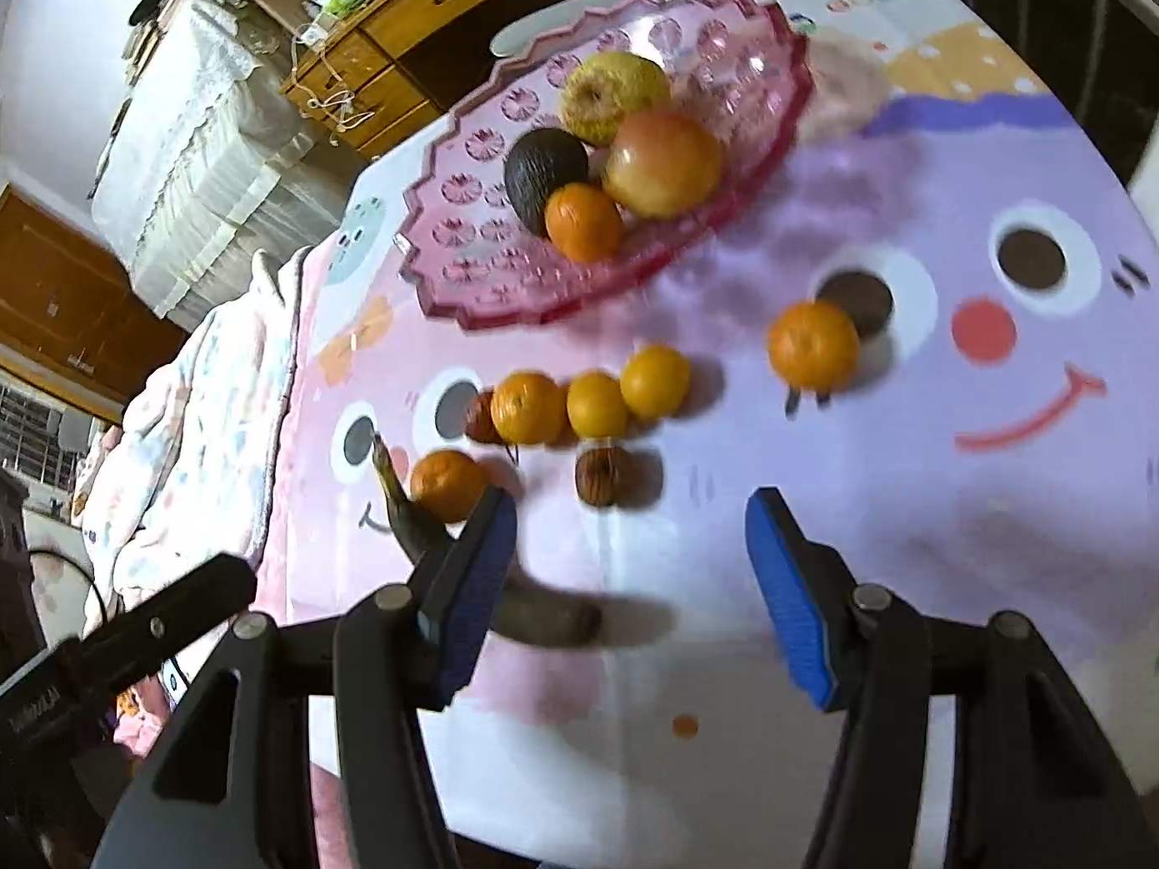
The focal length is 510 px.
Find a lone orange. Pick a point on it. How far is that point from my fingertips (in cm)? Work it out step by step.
Where the fingertips would meet: pixel (634, 505), depth ≈ 12.9 cm
Lone orange: pixel (812, 346), depth ≈ 20.0 cm
Forward = object depth − fingertip depth = 20.0 − 12.9 = 7.1 cm
Right of the fingertips ≈ 7.3 cm
Down from the fingertips ≈ -4.4 cm
Straight-line distance = √(forward² + right² + down²) = √(7.1² + 7.3² + (-4.4)²) = 11.1 cm
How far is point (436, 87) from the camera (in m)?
1.225
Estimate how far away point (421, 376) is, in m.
0.352
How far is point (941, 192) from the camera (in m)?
0.227
